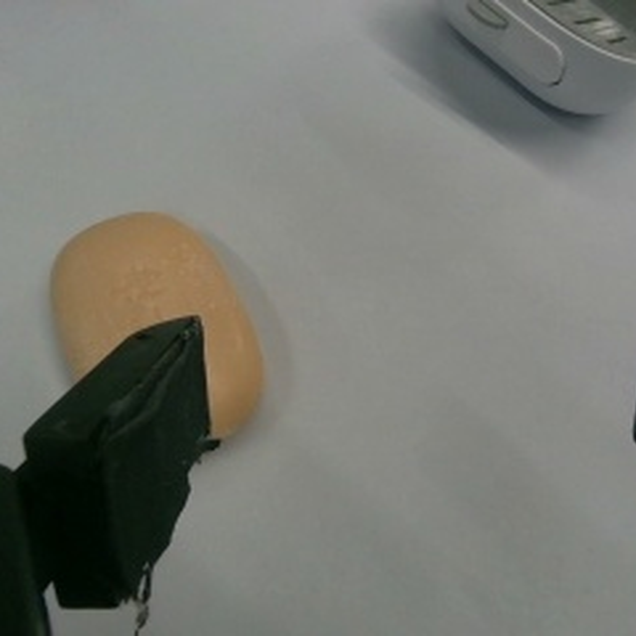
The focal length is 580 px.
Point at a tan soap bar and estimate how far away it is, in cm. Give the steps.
Pixel: (141, 276)
Edge pixels: (53, 267), (260, 355)
Size in pixels = √((260 − 53)² + (355 − 267)²) = 225 px
Real size ≈ 7.7 cm
Depth = focal length × real size ÷ size in pixels = 580 × 7.7 ÷ 225 = 19.8 cm
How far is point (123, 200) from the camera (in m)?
0.233
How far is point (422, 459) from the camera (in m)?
0.198
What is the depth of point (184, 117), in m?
0.256
